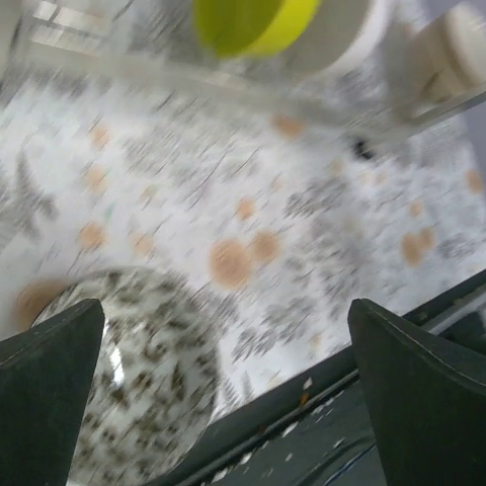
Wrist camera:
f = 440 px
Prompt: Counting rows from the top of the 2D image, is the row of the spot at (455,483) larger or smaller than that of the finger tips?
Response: The row number is larger for the spot at (455,483).

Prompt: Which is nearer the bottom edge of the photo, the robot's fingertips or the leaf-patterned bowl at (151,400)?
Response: The leaf-patterned bowl at (151,400) is nearer the bottom of the photo than the robot's fingertips.

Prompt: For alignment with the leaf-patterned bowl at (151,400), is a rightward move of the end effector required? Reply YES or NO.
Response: NO.

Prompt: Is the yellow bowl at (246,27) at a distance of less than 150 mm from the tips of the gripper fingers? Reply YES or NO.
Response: NO.

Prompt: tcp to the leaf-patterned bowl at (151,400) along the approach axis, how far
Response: Around 24 mm to go.

